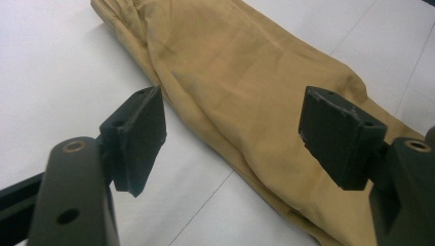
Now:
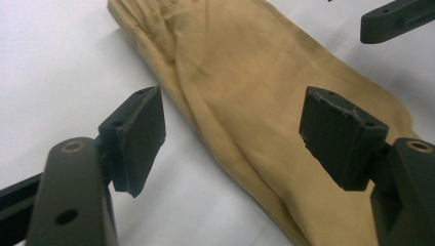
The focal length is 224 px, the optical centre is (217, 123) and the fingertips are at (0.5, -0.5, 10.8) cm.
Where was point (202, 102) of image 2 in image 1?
[170, 74]
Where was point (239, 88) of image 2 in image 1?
[200, 61]
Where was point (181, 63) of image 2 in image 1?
[150, 43]
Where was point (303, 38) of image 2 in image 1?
[264, 22]
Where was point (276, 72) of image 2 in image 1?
[233, 47]
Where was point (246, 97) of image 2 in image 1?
[206, 68]
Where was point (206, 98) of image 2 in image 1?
[173, 71]
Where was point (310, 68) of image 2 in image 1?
[270, 46]
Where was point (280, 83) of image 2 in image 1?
[237, 56]
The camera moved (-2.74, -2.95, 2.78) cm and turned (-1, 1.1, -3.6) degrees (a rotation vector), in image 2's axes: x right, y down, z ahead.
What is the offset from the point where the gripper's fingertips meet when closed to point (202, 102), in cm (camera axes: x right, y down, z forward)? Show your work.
Same point in image 1: (170, 74)
Lens distortion: small
Without the rotation = (170, 74) rotated by (1, -1.1, 3.6) degrees = (169, 67)
Disparity in y = 67 − 102 = -35 px
Pixels from centre = 67 − 123 = -56 px
Depth = (focal length × move down − pixels from centre × move ahead) / disparity = (224 × (-2.95) − (-56) × 2.78) / (-35) = (-660.8 − (-155.68)) / (-35) = -505.12 / (-35) = 14.4 cm
Right of the camera = (x − centre x) × depth / focal length = (202 − 217) × 14.4 / 224 = -1.0 cm
Down from the camera = (y − centre y) × depth / focal length = (102 − 123) × 14.4 / 224 = -1.4 cm
Offset = (right, down, depth) − fingertips = (-1.0, -1.4, 14.4) − (0.5, -0.5, 10.8) = (-1.5, -0.9, 3.6) cm
Is that point where the fingertips would close? no
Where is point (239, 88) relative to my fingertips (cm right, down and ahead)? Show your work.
Same point in image 1: (200, 61)
Lens distortion: small
Without the rotation = (200, 61) rotated by (1, -1.1, 3.6) degrees = (200, 56)
Disparity in x = 200 − 239 = -39 px
Pixels from centre = 200 − 217 = -17 px
Depth = (focal length × move right − pixels from centre × move ahead) / disparity = (224 × (-2.74) − (-17) × 2.78) / (-39) = (-613.76 − (-47.26)) / (-39) = -566.5 / (-39) = 14.5 cm
Right of the camera = (x − centre x) × depth / focal length = (239 − 217) × 14.5 / 224 = 1.4 cm
Down from the camera = (y − centre y) × depth / focal length = (88 − 123) × 14.5 / 224 = -2.3 cm
Offset = (right, down, depth) − fingertips = (1.4, -2.3, 14.5) − (0.5, -0.5, 10.8) = (0.9, -1.8, 3.7) cm
Is that point where the fingertips would close? no
